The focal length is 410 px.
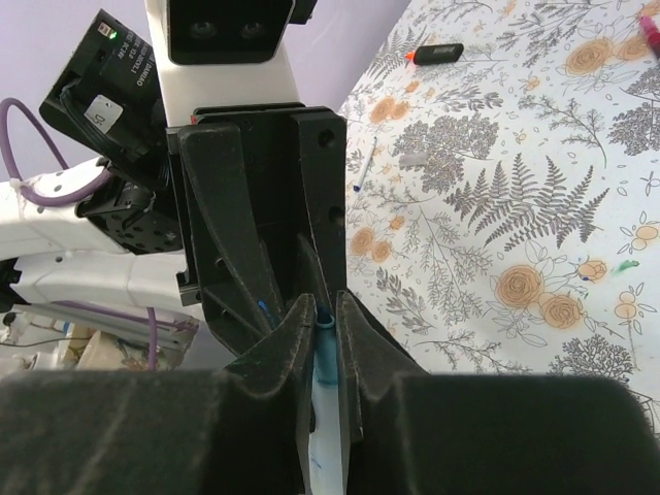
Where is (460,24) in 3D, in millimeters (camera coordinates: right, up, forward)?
(178, 312, 549)

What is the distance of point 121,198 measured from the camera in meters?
0.277

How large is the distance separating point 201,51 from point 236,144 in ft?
0.122

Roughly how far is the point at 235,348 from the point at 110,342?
672mm

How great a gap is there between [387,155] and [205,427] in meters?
0.543

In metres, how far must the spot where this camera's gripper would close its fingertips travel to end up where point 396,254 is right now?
0.327

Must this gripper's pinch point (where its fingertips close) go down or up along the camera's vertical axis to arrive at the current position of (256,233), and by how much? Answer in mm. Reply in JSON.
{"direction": "up", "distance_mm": 26}

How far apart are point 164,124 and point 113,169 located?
0.176 ft

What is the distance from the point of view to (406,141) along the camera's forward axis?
533mm

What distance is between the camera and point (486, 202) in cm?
40.5

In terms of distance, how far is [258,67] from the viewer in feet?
0.546

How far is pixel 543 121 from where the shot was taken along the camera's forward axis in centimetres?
39.3

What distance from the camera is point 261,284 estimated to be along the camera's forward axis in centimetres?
15.6

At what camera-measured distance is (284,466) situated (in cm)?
7.0

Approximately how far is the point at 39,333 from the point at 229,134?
4.253 feet

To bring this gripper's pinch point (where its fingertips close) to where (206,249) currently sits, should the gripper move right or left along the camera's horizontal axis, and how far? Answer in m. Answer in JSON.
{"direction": "left", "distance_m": 0.052}

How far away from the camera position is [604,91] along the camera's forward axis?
1.181 feet

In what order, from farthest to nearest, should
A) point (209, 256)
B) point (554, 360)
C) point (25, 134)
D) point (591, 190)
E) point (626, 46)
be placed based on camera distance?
1. point (25, 134)
2. point (626, 46)
3. point (591, 190)
4. point (554, 360)
5. point (209, 256)

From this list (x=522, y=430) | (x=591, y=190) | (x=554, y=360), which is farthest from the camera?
(x=591, y=190)

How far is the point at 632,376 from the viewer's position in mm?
266

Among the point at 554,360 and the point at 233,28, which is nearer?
the point at 233,28

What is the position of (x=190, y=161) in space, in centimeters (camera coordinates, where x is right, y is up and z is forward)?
(-5.0, 3.3, 14.5)

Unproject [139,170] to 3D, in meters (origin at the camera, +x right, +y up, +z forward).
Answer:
(-0.117, 0.050, 0.247)

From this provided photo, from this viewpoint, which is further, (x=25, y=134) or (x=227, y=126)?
(x=25, y=134)

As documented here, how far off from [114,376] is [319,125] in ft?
0.463

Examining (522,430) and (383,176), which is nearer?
(522,430)

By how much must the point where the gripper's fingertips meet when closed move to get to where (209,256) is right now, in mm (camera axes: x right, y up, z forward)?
(-52, 17, 29)
